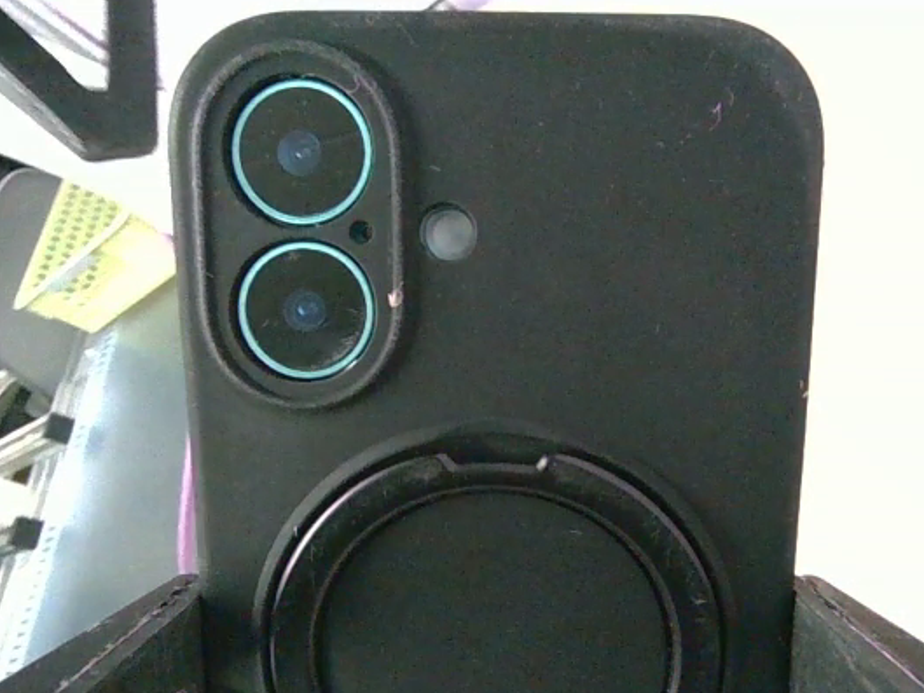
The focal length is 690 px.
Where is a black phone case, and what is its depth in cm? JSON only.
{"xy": [629, 159], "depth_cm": 7.5}
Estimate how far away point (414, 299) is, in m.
0.08
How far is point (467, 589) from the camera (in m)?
0.08
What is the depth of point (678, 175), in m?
0.07
